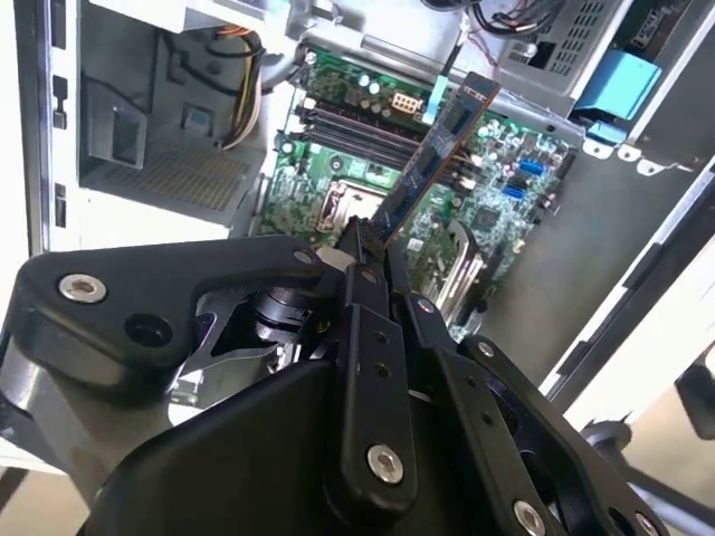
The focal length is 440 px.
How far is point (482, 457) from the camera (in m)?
0.071
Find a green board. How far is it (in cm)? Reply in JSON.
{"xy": [295, 190], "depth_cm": 39.2}
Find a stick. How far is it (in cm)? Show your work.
Pixel: (430, 158)
Edge pixels: (380, 231), (485, 78)
Size in pixels = √((485 − 380)² + (231 − 78)²) = 186 px
Actual size ≈ 5.9 cm
Depth = focal length × actual size / size in pixels = 440 × 5.9 / 186 = 14.0 cm
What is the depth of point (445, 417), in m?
0.084
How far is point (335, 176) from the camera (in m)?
0.386
